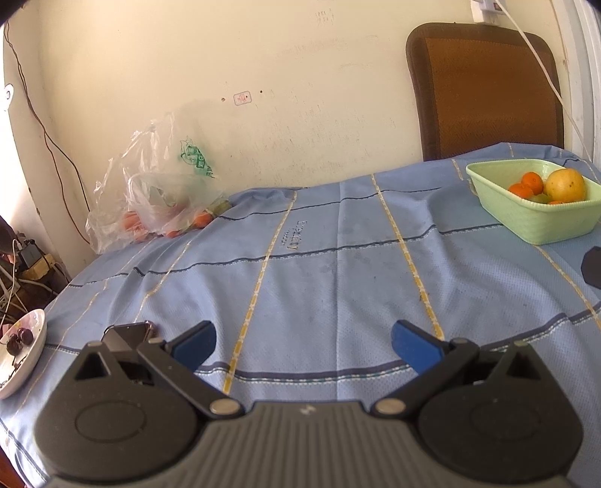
Of point (218, 305) and point (297, 353), the lower depth value goes to point (297, 353).
Point (200, 204) has a depth from the camera of 48.8 cm.
A straight line from point (200, 204) to point (297, 353) would be 38.4 cm long.
